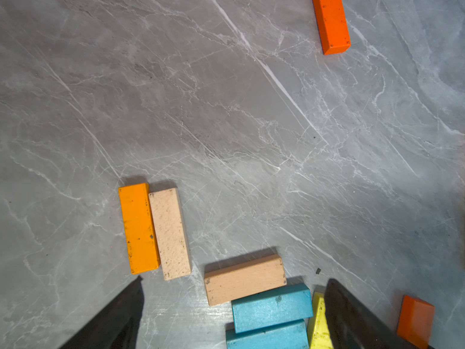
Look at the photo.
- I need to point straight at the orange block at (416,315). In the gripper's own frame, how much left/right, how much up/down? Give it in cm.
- 21.5 centimeters to the right / 15.7 centimeters down
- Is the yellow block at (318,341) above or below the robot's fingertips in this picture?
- below
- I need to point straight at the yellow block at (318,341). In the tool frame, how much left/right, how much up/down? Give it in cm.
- 9.3 centimeters to the right / 16.8 centimeters down
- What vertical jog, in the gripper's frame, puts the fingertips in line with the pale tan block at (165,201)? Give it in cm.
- 3.2 centimeters down
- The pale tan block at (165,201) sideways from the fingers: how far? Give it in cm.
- 7.6 centimeters to the left
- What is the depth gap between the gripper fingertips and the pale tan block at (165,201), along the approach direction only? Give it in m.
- 0.120 meters
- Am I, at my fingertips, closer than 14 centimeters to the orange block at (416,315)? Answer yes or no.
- no
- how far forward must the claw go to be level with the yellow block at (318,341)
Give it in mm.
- 61 millimeters
